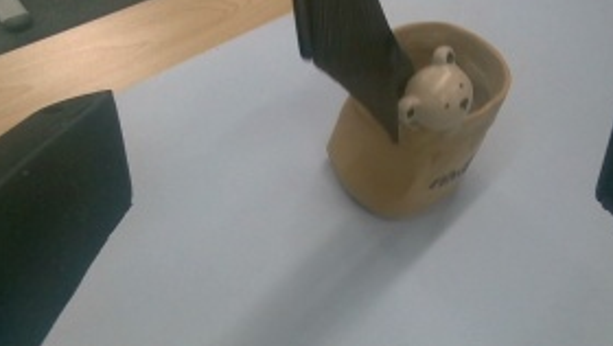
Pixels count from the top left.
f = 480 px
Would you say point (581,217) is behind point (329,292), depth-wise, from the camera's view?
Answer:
yes
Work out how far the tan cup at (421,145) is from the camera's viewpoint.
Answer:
about 8.3 inches
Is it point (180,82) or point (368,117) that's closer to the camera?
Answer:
point (368,117)
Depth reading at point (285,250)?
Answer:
about 9.8 inches
